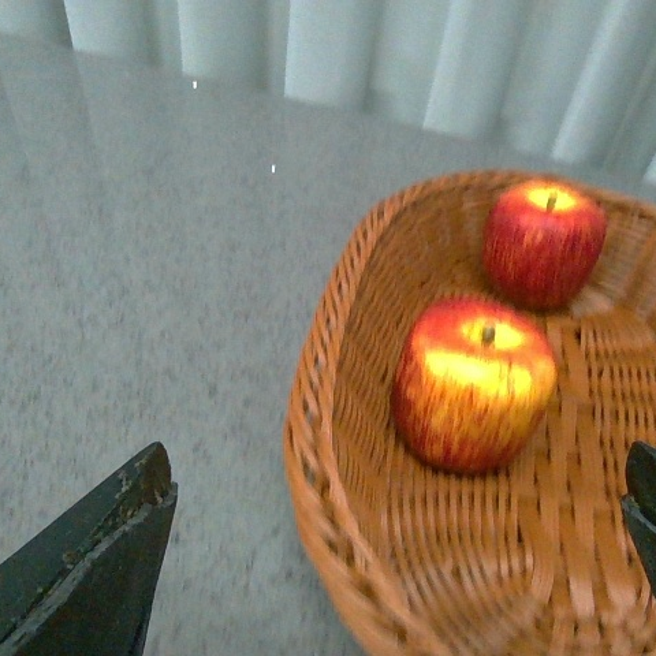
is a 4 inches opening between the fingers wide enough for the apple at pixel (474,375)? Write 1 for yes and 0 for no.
1

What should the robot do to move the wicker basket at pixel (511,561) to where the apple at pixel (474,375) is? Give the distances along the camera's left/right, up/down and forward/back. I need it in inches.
left by 0.6, up by 2.9 and back by 0.1

